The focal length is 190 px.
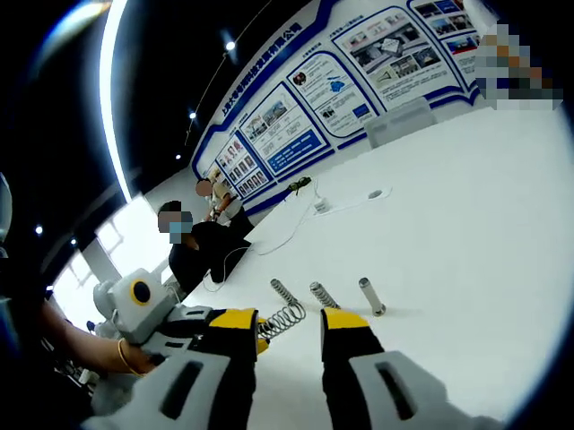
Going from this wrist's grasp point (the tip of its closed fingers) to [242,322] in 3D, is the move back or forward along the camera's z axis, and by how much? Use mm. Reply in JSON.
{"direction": "back", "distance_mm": 43}

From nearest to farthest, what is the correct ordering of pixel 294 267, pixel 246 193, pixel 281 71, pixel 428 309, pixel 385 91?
pixel 428 309, pixel 294 267, pixel 385 91, pixel 281 71, pixel 246 193

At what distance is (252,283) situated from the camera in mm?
457

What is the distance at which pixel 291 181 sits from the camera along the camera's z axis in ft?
9.842

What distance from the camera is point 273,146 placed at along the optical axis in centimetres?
272.0

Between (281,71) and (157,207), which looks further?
(157,207)

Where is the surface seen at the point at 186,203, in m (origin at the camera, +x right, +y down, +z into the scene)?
(-2.745, -0.469, 4.420)

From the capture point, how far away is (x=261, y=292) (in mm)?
395

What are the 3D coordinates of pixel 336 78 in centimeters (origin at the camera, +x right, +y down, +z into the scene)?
(51.2, -158.3, 159.4)

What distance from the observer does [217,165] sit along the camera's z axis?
379.1 centimetres

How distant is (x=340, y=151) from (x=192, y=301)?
224.3cm

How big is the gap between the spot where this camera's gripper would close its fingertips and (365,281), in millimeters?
84

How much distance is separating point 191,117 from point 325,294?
11.644 ft

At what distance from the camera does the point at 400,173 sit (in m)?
0.459

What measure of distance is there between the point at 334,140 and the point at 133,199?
4.694m

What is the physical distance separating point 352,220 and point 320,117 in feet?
6.804

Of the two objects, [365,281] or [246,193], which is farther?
[246,193]

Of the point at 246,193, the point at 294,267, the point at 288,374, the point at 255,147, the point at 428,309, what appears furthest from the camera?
the point at 246,193

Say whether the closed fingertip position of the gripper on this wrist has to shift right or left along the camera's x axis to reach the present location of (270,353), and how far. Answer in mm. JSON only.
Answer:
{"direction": "left", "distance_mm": 33}

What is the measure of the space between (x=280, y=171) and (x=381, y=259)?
2.885 m

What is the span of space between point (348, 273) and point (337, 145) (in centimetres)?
222.6

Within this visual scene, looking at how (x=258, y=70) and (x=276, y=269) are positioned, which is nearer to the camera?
(x=276, y=269)

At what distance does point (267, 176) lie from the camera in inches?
126.06

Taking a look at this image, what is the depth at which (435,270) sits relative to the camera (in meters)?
0.174

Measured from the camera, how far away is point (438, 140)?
0.470 metres

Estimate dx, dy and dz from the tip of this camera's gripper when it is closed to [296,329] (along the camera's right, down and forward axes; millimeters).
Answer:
(5, 95, 117)

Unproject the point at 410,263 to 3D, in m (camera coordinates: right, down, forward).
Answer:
(0.162, 0.057, 0.213)
